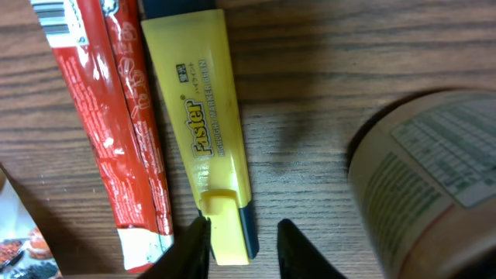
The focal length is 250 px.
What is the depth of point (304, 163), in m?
0.108
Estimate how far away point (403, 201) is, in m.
0.065
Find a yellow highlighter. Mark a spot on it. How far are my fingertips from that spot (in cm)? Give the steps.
Where the fingertips would meet: pixel (245, 230), depth ≈ 9.5 cm
Yellow highlighter: pixel (183, 25), depth ≈ 7.5 cm
Ahead = object depth - fingertip depth = 7.5 - 9.5 = -2.0 cm
Right of the fingertips ≈ -1.8 cm
Down from the fingertips ≈ -6.9 cm
Total distance = sqrt(ahead^2 + right^2 + down^2) = sqrt((-2.0)^2 + (-1.8)^2 + (-6.9)^2) = 7.4 cm
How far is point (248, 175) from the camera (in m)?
0.106
